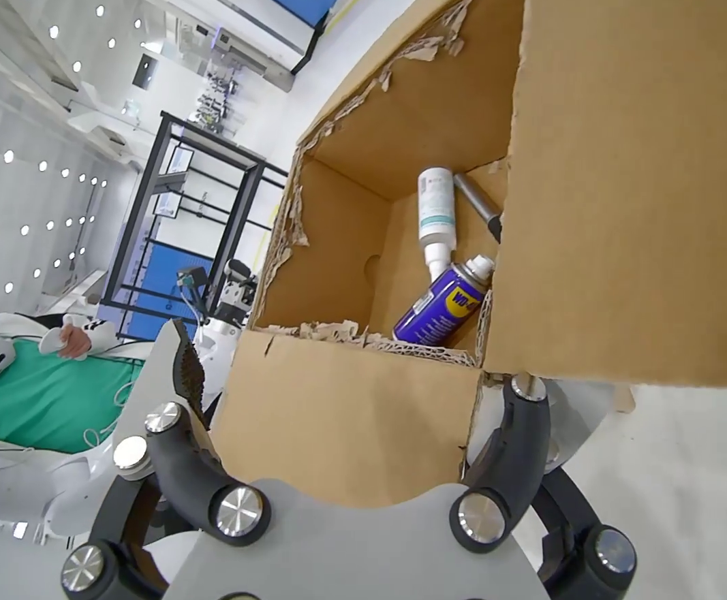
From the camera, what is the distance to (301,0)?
3503mm

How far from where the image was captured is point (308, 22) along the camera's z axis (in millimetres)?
3815

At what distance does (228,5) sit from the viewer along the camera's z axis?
3602mm

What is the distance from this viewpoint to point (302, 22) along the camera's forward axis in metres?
3.879
